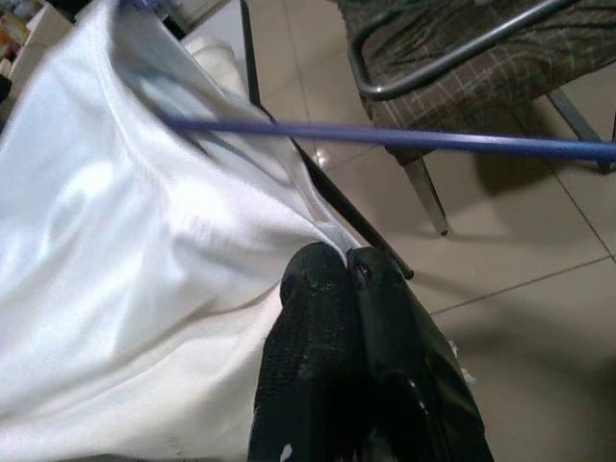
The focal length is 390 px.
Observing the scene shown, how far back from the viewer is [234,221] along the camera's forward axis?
0.10 m

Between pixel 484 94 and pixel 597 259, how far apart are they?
0.46 meters

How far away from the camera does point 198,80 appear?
0.15 metres

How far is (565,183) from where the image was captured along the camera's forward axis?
0.87m

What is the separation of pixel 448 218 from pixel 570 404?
0.46m

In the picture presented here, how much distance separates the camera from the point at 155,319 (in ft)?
0.40

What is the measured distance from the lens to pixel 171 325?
121mm

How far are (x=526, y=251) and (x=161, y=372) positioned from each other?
2.956ft

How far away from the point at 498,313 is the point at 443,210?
25.6 cm

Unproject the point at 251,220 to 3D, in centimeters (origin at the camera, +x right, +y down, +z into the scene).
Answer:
(-1.4, -0.3, 10.1)

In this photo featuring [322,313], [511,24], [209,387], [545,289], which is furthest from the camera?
[545,289]

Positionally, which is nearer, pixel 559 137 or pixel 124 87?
pixel 124 87

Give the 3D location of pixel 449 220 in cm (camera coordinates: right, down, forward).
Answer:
(34.7, -3.0, 95.4)

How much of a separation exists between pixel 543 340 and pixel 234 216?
0.89 metres

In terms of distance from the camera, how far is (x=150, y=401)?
4.66 inches

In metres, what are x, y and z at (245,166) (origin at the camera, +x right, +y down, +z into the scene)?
(-0.022, -0.024, 0.141)

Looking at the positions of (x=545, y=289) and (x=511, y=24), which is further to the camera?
(x=545, y=289)

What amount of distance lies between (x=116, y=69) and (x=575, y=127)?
41.31 inches

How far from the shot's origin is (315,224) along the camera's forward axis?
9.3 centimetres

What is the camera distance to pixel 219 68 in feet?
1.13

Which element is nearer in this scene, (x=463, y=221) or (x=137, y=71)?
(x=137, y=71)

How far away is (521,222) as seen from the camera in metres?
0.88

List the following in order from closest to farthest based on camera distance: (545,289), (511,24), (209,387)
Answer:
(209,387)
(511,24)
(545,289)
